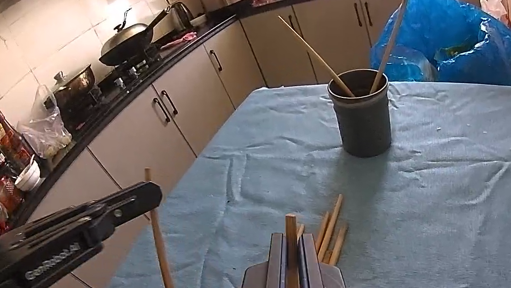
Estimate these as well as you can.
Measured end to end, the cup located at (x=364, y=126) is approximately 4.9in.
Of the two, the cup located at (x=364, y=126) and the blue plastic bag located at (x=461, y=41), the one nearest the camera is the cup.
